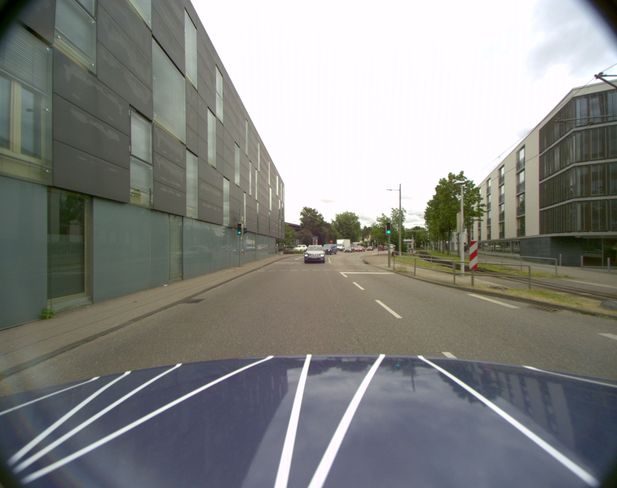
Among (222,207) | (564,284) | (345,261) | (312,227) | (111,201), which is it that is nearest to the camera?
(111,201)

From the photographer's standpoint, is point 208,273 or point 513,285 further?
point 208,273

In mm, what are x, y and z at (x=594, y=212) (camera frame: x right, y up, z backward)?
(25145, 3020, -19132)

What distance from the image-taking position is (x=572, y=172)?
16.8 m

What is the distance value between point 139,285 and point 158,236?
77.8 inches

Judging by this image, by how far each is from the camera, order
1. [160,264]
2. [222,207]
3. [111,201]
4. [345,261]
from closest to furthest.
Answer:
[111,201] → [160,264] → [222,207] → [345,261]

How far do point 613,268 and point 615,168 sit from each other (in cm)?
726

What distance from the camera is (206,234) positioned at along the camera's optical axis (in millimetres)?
12031

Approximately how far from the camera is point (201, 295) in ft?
25.1

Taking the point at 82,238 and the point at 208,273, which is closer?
the point at 82,238

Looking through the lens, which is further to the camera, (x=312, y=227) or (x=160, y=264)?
(x=312, y=227)

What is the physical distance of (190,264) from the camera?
1045cm

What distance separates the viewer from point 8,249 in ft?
14.2

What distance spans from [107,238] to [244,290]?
4.43 m

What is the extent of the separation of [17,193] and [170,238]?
484 cm

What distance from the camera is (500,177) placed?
32.4m

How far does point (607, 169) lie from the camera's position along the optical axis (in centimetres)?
1602

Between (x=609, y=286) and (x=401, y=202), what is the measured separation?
21.2 m

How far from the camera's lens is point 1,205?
422 cm

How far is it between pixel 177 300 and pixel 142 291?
1796 mm

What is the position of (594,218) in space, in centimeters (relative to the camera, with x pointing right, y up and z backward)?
(2612, 253, -1986)

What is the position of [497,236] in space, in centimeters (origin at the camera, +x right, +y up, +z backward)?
(2903, 159, -3352)

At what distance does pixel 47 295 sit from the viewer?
5.02 m
